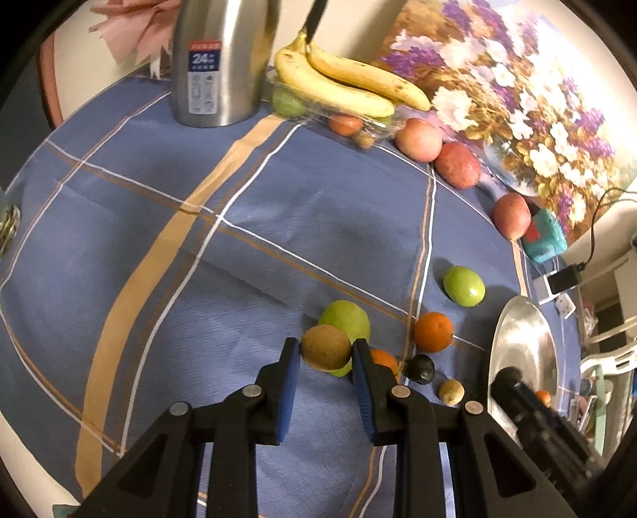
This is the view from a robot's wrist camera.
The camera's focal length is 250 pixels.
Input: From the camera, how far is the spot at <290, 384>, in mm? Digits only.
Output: 91
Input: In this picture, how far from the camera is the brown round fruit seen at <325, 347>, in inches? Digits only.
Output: 4.5
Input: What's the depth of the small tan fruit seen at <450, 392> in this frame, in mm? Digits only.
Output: 180
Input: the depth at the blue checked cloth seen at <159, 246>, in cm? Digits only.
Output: 16.7
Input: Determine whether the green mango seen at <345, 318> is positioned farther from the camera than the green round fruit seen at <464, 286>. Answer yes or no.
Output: no
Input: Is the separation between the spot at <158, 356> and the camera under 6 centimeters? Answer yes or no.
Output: no
